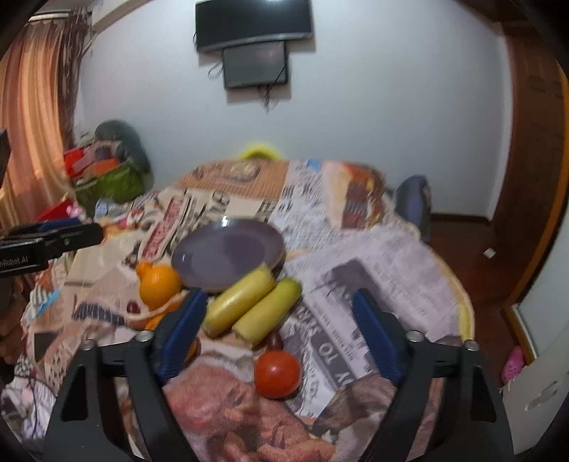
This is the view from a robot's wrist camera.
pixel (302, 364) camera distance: 21 centimeters.
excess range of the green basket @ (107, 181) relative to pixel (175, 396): 99 centimeters.
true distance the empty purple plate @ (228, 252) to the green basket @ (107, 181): 141 centimeters.
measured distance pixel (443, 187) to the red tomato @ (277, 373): 183 centimeters.
